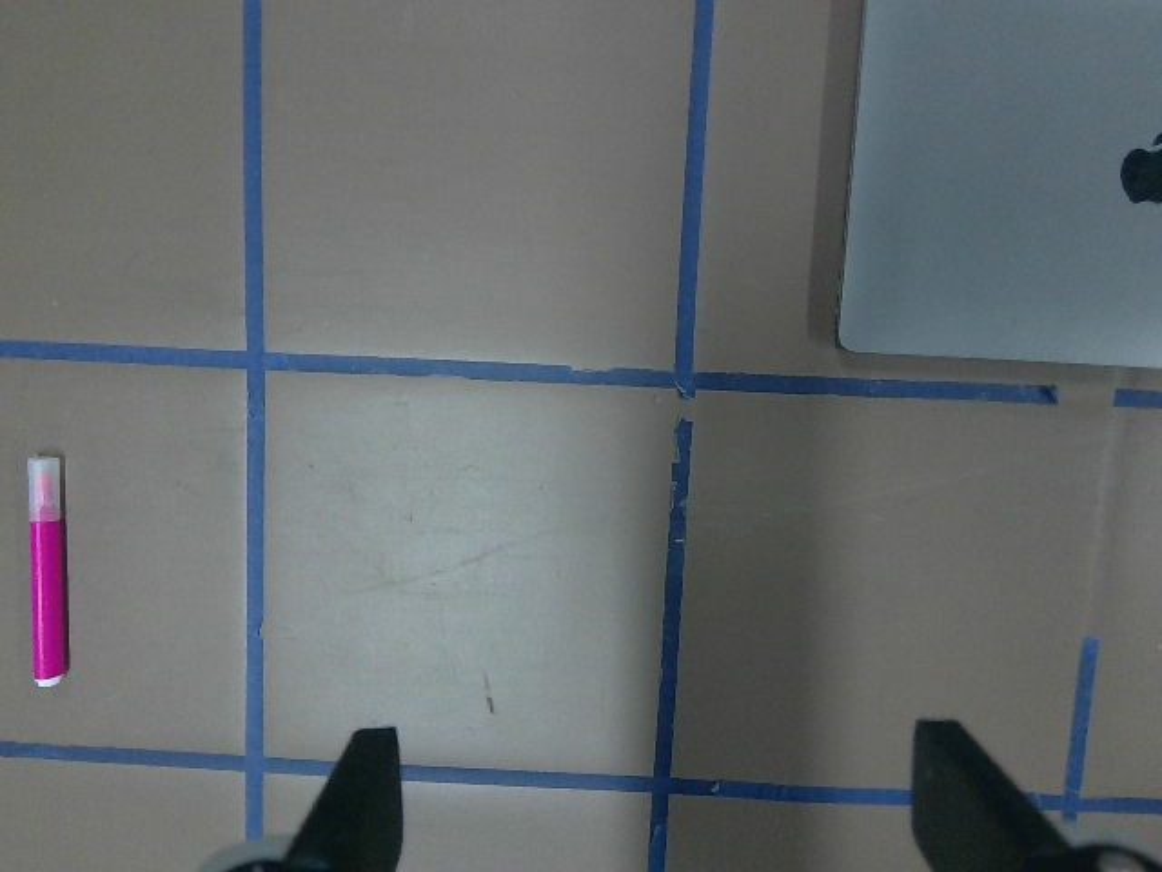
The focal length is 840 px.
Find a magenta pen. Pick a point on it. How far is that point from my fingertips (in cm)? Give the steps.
Where the fingertips would meet: pixel (651, 741), depth ≈ 16.0 cm
Magenta pen: pixel (46, 525), depth ≈ 47.6 cm
Ahead = object depth - fingertip depth = 47.6 - 16.0 = 31.6 cm
Right of the fingertips ≈ -31.8 cm
Down from the fingertips ≈ -0.9 cm
Total distance = √(ahead² + right² + down²) = √(31.6² + (-31.8)² + (-0.9)²) = 44.8 cm
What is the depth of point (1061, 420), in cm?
46.7
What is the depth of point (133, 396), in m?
0.47
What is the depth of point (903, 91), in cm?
44.0
